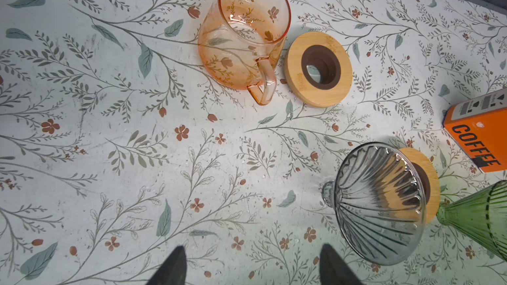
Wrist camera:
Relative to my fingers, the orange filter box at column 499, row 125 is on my right.
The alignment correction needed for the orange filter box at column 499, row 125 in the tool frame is 363 mm right and 49 mm down.
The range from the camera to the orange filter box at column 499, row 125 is 321 mm.
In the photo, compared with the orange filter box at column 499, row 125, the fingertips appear lower.
